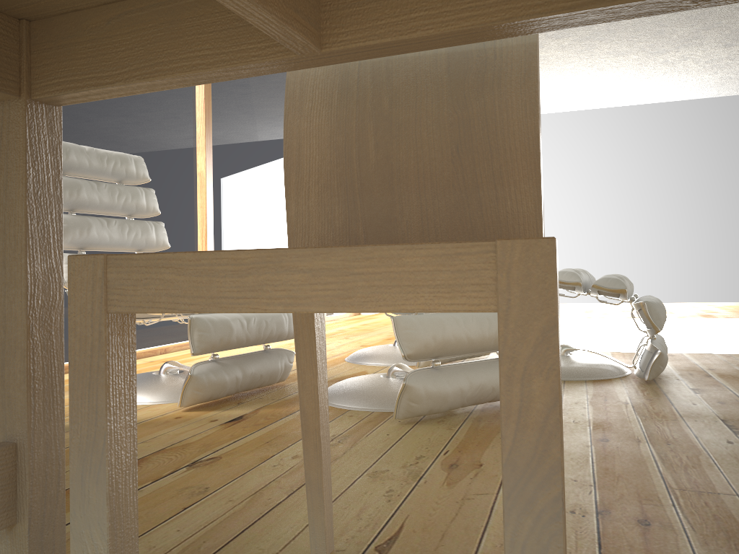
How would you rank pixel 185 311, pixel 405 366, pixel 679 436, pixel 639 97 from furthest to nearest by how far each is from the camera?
pixel 639 97 > pixel 405 366 > pixel 679 436 > pixel 185 311

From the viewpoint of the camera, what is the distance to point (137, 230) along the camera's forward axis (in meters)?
2.61

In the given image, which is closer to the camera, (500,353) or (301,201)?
(500,353)

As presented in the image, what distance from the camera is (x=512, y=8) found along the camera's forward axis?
54 cm

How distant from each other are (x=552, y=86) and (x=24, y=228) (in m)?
7.00

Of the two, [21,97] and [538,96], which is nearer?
[21,97]

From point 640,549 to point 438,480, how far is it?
426 millimetres

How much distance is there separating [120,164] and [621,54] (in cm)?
503

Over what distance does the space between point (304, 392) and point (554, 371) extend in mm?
562

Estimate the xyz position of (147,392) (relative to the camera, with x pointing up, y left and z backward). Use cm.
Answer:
(-46, 76, -218)

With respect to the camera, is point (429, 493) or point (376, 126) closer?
point (376, 126)

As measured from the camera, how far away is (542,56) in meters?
6.06

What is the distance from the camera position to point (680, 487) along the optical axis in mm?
1210

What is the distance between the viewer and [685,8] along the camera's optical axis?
1.72 ft

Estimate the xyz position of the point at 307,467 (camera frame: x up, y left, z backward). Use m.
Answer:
(-0.31, 0.09, -0.94)

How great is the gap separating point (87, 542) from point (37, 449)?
247 mm

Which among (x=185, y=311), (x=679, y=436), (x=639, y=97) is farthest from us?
(x=639, y=97)

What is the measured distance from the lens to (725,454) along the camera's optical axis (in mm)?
1418

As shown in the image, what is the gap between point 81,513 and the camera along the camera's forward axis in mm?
540

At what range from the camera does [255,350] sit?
366 cm

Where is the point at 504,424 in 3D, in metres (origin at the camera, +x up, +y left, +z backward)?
(-0.11, -0.09, -0.43)

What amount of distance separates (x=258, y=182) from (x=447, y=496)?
3811 millimetres

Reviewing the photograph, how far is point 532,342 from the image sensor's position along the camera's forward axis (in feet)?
1.41
